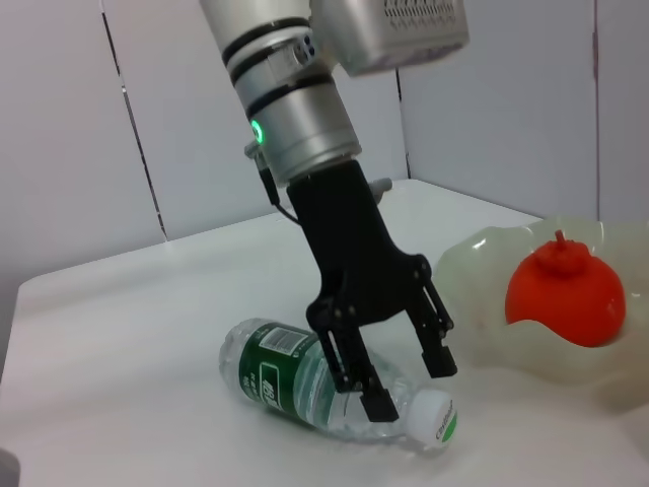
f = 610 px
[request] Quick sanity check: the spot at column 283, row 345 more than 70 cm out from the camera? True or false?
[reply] False.
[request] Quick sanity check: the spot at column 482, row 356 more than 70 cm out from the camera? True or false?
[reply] False.
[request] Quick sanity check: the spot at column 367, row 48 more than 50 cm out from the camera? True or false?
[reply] False.
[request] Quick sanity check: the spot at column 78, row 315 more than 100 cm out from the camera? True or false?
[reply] False.
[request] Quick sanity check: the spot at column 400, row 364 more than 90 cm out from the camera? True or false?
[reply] False.
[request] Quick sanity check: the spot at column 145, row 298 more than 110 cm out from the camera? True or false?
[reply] False.
